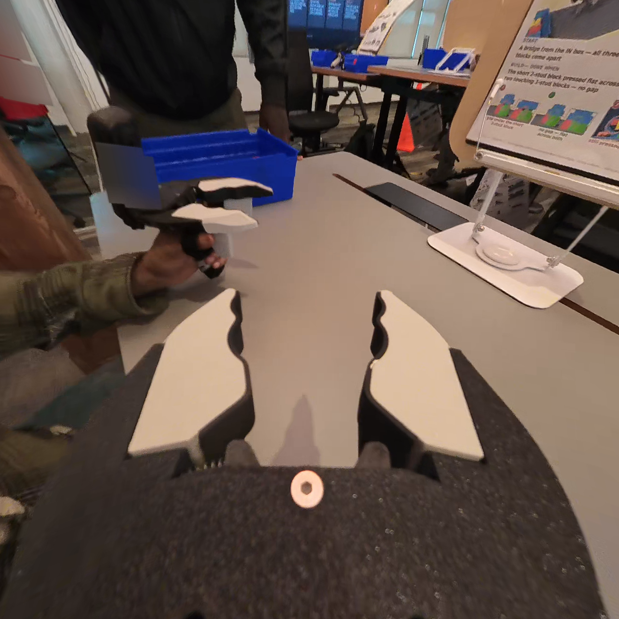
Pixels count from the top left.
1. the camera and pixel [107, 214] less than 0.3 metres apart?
No
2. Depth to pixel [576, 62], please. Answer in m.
Roughly 0.310 metres
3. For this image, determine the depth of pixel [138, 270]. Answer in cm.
Roughly 32.9 centimetres
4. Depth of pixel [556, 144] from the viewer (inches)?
Roughly 13.4 inches
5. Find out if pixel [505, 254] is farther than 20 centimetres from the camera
Yes
